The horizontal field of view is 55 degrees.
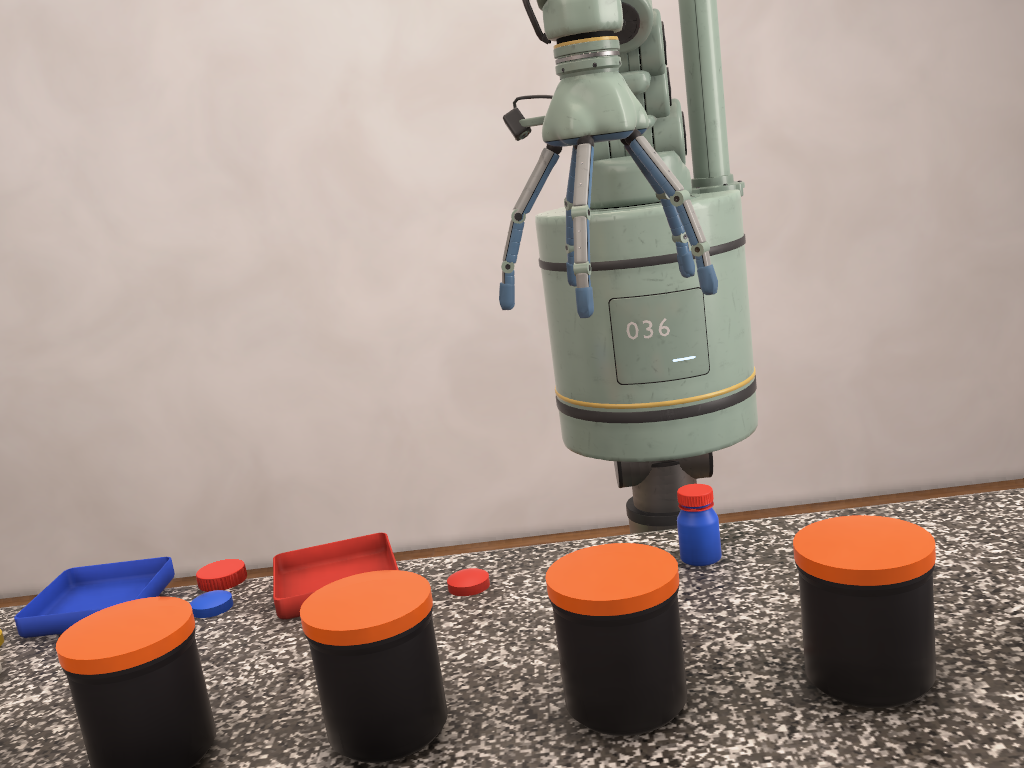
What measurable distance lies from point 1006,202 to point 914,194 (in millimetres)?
274

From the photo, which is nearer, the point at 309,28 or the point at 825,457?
the point at 309,28

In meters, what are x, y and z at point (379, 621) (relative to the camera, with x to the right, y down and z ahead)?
(-0.096, 0.173, 0.713)

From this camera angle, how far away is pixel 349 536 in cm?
317.6

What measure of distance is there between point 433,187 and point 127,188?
2.998ft

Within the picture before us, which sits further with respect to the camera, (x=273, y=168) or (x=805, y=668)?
(x=273, y=168)

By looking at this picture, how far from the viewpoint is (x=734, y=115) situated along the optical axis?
9.355 feet

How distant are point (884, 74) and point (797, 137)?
295mm

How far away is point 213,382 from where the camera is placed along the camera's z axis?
306.2cm

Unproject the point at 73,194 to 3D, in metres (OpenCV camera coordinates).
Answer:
(-1.311, -0.566, 2.932)

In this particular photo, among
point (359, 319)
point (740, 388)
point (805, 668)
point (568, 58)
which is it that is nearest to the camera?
point (805, 668)

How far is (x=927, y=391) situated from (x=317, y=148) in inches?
78.68

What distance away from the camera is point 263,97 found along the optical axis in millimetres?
2858

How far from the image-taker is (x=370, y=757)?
2.408 feet

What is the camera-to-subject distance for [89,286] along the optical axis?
9.830 feet

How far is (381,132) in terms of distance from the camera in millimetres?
2877

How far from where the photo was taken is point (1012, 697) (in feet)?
2.351

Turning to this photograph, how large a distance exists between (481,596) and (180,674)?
0.332 metres

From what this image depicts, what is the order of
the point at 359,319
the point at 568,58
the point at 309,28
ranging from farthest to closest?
the point at 359,319
the point at 309,28
the point at 568,58

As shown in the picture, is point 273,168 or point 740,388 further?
point 273,168

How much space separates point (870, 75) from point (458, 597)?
238.9 centimetres

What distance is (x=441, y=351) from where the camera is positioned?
3.028 m

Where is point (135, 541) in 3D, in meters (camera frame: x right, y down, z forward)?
(-1.225, 0.512, 3.191)
